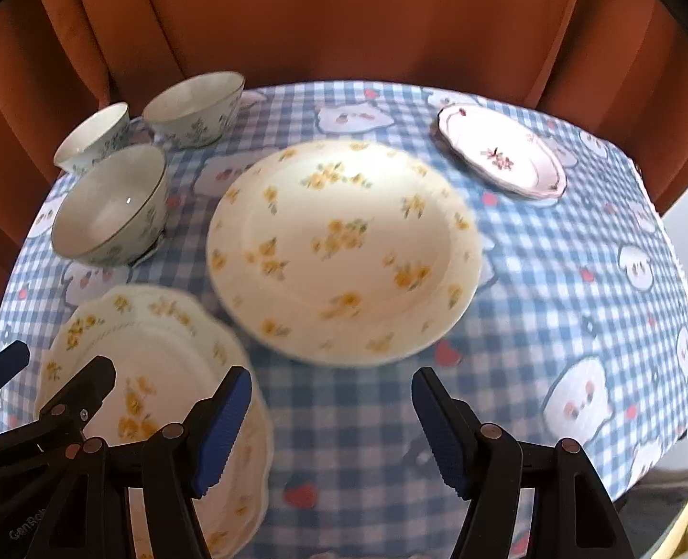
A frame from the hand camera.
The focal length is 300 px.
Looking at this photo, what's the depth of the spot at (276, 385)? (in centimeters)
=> 18.8 cm
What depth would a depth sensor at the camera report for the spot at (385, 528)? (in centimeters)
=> 14.3 cm
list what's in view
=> plates, bowls, checkered tablecloth, curtain, black grippers
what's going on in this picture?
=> Black gripper fingers are held over a table with a blue and white checked cloth, where floral plates and bowls are laid out in front of a reddish-brown curtain.
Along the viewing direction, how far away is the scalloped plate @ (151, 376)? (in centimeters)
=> 17.5 cm
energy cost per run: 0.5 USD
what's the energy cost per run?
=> It's 0.5 USD per run.
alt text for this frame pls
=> Robot grippers over a table of floral dishes
